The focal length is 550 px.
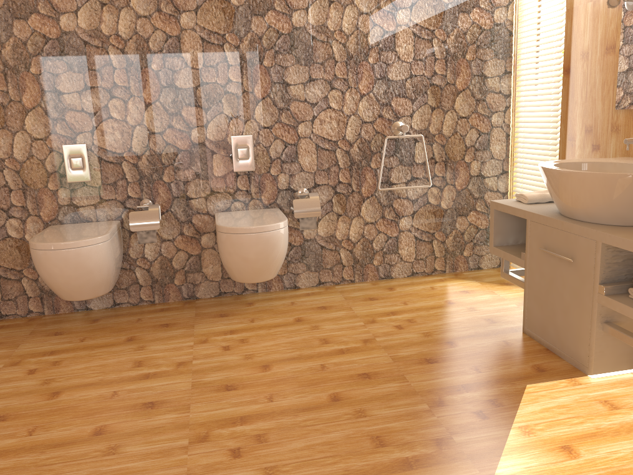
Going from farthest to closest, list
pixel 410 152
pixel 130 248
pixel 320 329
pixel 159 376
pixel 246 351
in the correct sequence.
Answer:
1. pixel 410 152
2. pixel 130 248
3. pixel 320 329
4. pixel 246 351
5. pixel 159 376

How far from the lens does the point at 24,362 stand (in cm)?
249

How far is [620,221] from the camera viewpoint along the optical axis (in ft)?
6.72

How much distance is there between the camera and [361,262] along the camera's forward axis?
11.1ft

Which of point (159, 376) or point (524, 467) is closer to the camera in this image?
point (524, 467)

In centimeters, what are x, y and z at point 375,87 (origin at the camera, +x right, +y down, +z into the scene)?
(34, -86, 317)

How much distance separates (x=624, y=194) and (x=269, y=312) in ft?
5.83

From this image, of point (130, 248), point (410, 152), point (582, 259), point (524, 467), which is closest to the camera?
point (524, 467)

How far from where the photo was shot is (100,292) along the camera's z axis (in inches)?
110

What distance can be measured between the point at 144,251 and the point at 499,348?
1.94m

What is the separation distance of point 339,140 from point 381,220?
55cm

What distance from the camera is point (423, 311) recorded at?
2.89 metres

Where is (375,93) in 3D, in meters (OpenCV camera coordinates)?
(0.34, -0.82, 3.18)

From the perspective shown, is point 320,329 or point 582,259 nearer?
point 582,259

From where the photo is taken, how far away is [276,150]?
3.14 metres

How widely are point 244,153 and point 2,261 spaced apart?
1.42 metres

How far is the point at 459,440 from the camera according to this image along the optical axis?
5.74 feet

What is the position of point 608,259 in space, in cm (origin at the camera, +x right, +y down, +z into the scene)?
(106, 8, 201)

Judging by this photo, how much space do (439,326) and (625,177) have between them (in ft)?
3.59

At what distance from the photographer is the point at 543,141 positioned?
313 cm

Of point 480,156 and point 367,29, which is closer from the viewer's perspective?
point 367,29

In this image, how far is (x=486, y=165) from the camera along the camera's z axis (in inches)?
134

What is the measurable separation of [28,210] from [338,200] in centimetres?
170
